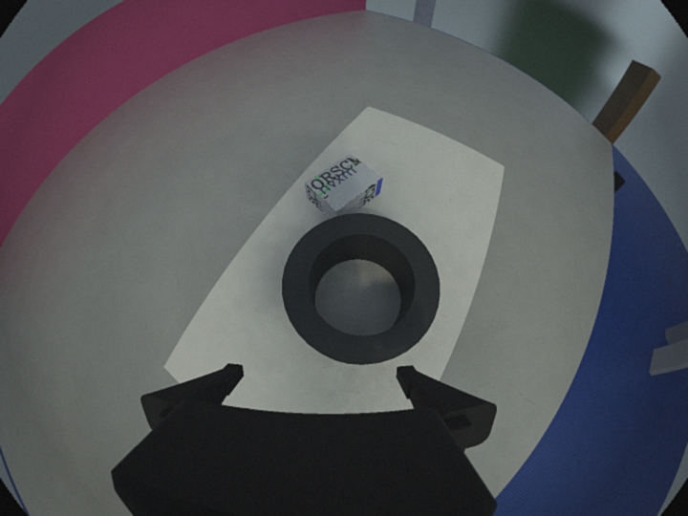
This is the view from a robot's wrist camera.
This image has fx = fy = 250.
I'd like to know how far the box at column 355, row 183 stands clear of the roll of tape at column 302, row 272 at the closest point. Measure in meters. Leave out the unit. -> 0.02
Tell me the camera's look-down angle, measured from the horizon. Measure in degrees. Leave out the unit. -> 66
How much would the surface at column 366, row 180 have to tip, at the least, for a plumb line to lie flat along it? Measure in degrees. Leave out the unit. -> 90
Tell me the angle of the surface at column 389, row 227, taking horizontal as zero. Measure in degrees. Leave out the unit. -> 0
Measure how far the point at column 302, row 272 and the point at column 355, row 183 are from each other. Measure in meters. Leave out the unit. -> 0.11
